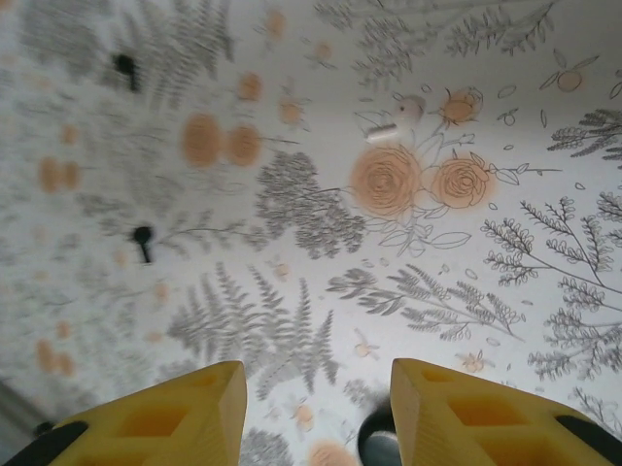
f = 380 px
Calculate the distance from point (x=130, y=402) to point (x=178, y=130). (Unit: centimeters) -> 26.1 centimeters
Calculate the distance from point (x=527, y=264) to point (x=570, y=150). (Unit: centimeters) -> 5.7 centimeters
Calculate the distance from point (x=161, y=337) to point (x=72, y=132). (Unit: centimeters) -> 21.7 centimeters
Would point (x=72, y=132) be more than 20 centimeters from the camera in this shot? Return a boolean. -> True
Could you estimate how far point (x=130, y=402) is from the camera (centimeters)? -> 7.0 centimeters
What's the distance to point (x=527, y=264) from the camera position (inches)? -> 7.4 inches
